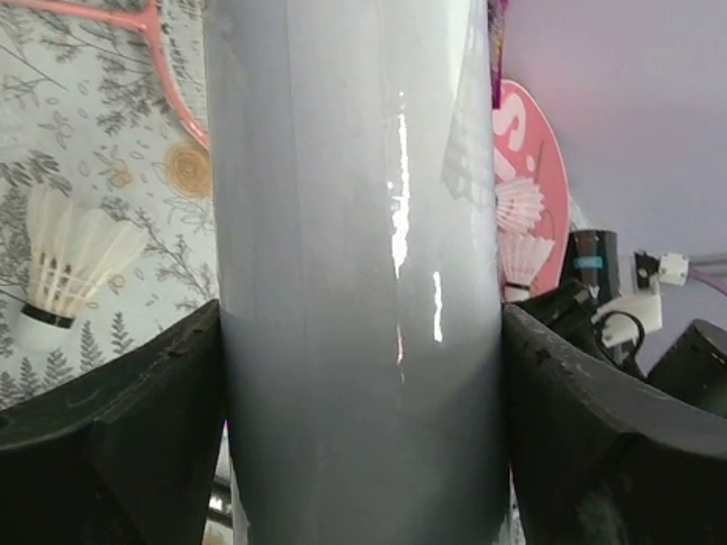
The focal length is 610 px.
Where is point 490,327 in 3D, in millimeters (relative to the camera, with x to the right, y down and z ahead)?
(25, 11, 119)

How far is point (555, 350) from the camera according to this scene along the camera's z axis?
11.1 centimetres

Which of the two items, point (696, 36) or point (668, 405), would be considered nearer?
point (668, 405)

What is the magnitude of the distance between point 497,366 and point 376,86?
6.0 centimetres

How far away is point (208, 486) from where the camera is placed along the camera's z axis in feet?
0.414

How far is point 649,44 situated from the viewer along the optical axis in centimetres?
65.3

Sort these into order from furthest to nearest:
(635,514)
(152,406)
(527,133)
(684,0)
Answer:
(527,133)
(684,0)
(152,406)
(635,514)

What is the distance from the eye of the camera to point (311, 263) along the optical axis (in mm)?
106

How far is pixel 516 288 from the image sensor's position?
0.667m

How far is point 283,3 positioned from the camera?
104 millimetres

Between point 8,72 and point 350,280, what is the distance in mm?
320

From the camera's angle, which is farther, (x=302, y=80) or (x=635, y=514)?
(x=302, y=80)

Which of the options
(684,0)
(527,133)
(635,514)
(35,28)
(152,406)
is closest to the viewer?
(635,514)

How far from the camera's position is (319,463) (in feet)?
0.362

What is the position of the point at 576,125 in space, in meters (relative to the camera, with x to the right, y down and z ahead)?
(0.283, -0.196, 0.798)

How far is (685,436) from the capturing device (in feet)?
0.241

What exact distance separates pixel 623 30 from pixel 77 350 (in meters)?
0.620

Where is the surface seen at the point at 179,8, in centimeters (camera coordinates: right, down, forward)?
(-12.9, -18.4, 41.6)

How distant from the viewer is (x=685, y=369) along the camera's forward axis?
364 millimetres

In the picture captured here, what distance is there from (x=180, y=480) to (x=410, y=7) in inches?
3.63

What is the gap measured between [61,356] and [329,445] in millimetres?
287

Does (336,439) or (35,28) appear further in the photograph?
(35,28)

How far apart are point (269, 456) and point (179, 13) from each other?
38.6 centimetres
